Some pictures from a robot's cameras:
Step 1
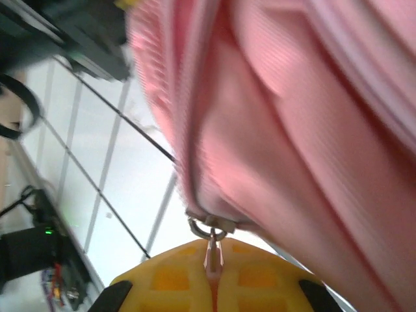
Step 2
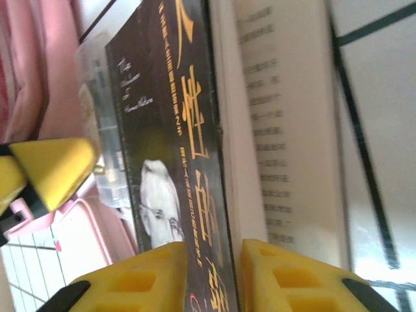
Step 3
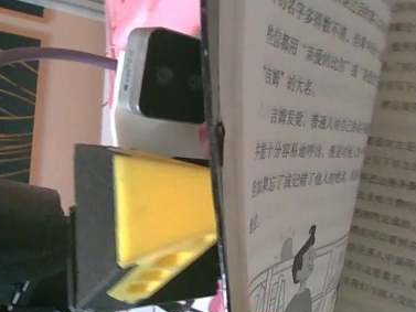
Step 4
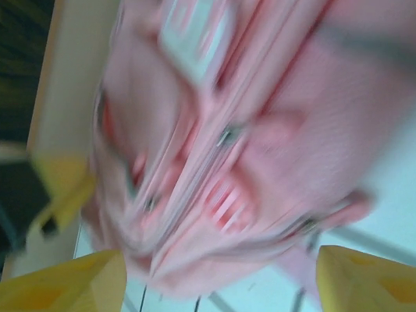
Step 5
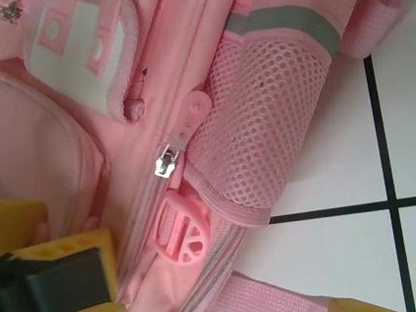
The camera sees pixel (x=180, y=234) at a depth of 0.192 m.
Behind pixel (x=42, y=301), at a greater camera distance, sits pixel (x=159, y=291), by 0.042 m.
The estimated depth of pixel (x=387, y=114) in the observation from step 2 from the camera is 0.095 m.
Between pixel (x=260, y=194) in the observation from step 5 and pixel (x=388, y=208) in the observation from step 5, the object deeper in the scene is pixel (x=388, y=208) in the observation from step 5.
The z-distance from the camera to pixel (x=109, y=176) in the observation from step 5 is 0.216 m.
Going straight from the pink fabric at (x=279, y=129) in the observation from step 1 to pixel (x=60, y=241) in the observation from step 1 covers 0.402 m.
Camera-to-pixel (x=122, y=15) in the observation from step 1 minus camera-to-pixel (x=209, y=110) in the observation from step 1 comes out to 0.043 m.
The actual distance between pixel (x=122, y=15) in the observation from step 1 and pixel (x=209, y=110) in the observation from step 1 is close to 0.075 m.
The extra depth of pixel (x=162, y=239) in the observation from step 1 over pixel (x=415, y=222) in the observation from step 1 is 0.170 m.
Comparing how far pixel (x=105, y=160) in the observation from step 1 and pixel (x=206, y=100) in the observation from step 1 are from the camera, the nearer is pixel (x=206, y=100) in the observation from step 1.
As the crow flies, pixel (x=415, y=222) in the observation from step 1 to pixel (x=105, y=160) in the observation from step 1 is 0.281 m.
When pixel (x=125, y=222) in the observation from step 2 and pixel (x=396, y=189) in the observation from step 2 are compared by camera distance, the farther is pixel (x=125, y=222) in the observation from step 2.
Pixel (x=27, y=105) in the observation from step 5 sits 0.254 m from the camera.
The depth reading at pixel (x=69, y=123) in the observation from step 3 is 0.861 m.
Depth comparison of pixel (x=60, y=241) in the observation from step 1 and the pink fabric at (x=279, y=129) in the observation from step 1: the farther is pixel (x=60, y=241) in the observation from step 1.
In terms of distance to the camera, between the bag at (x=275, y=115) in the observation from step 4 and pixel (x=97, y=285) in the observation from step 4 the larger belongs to the bag at (x=275, y=115) in the observation from step 4.
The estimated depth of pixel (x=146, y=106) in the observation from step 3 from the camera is 0.209 m.
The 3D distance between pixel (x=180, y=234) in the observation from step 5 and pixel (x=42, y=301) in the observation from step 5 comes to 0.067 m.
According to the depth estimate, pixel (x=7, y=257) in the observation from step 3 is 0.232 m from the camera.
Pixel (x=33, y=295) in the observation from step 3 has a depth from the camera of 0.267 m.
